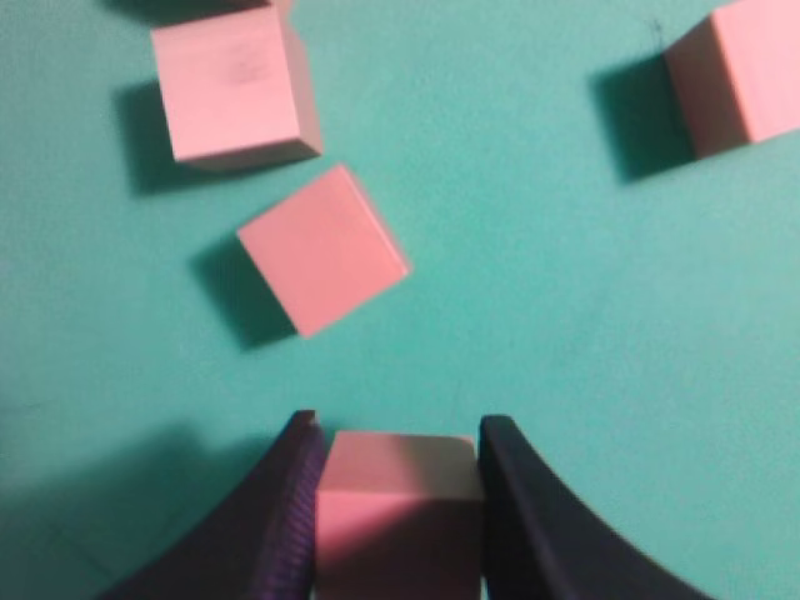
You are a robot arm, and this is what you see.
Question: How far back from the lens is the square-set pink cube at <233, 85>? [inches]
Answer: 5.6 inches

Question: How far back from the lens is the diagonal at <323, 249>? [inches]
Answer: 5.6 inches

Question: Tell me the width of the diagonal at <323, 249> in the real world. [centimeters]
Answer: 3.1 centimeters

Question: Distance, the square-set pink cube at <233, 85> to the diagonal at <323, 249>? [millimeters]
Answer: 43 millimeters

